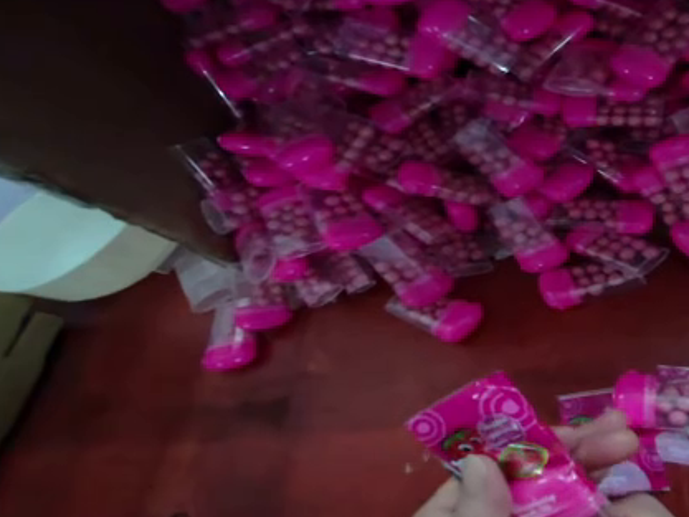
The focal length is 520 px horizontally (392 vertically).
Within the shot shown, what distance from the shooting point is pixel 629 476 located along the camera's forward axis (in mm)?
261

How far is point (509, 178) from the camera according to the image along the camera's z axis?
1.101 feet

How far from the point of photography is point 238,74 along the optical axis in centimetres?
41.1

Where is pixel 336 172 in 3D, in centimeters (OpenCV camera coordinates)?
(-0.6, -7.6, 36.3)

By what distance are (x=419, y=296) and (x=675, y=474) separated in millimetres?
210

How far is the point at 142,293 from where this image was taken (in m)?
0.572

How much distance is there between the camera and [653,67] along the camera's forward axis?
0.896 feet

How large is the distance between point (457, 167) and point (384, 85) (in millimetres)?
89

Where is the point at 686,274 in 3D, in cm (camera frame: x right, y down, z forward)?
(21.3, 1.7, 29.2)

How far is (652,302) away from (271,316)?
28.8 centimetres

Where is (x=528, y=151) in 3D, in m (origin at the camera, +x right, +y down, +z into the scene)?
(0.118, -0.095, 0.331)

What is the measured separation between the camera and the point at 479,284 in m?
0.374

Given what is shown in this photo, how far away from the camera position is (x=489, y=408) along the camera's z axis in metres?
0.190

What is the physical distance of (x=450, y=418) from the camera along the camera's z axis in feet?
0.647

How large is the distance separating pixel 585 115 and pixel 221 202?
26.7cm

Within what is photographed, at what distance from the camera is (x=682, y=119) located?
0.983ft

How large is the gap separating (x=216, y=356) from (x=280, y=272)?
11.3 cm
